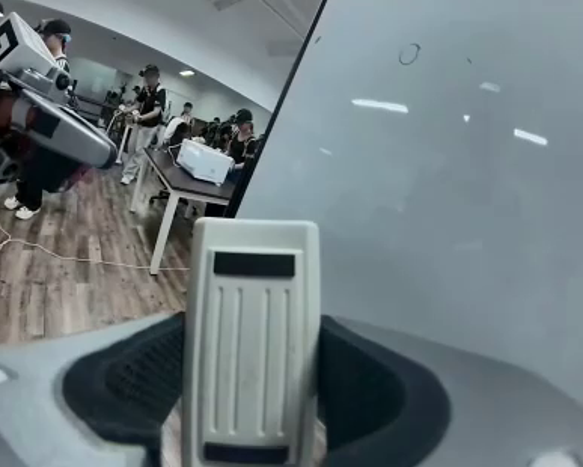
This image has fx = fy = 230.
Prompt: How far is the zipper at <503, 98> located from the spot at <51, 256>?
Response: No zipper visible

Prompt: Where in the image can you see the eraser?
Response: <255, 347>

